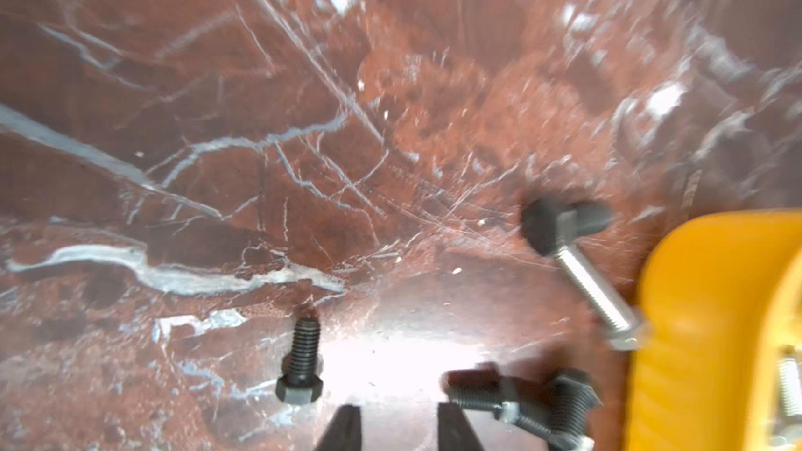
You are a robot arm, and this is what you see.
> Distance of the box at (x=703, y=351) from the gripper fingertips?
5.5 inches
> How far do I need to slide sideways to line up with the marble?
left by 3.2 inches
> Distance from the jaw tips to the black bolt along the approach axis?
1.5 inches
> Given the gripper's current pointing direction, how far ahead of the fingertips is the marble?
2.8 inches
> sideways offset the black bolt vs gripper
left by 1.7 inches
> wrist view, fingers at the marble, up or down?
up
